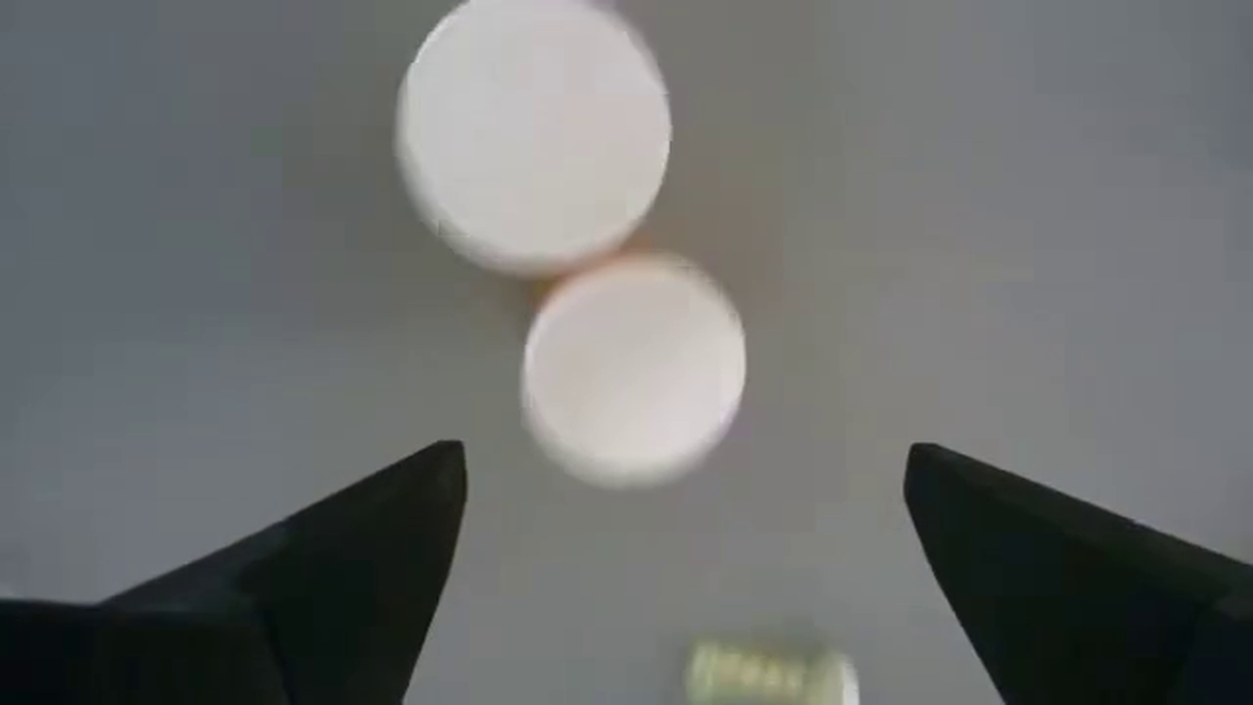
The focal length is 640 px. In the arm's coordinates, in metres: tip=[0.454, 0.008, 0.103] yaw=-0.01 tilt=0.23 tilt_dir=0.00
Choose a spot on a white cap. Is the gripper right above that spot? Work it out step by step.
White cap: at (533, 114)
Going straight down, the gripper lands at: (646, 399)
Offset right in the picture ≈ -0.021 m
Offset up in the picture ≈ 0.058 m
Picture right, in the arm's axes = (cos(yaw), sin(yaw)) = (cos(-0.01), sin(-0.01)) = (1.000, -0.010)
Picture up, in the arm's axes = (-sin(yaw), cos(yaw)) = (0.010, 1.000)
Move = offset right × picture right + offset up × picture up = -0.021 × (1.000, -0.010) + 0.058 × (0.010, 1.000) = (-0.020, 0.058) m
Goal = tip + move = (0.454, 0.008) + (-0.020, 0.058) = (0.434, 0.066) m
Length of the move = √((-0.020)² + 0.058²) = 0.061 m
Lined up (within 0.02 m)? 0.061 ≥ 0.02, so no
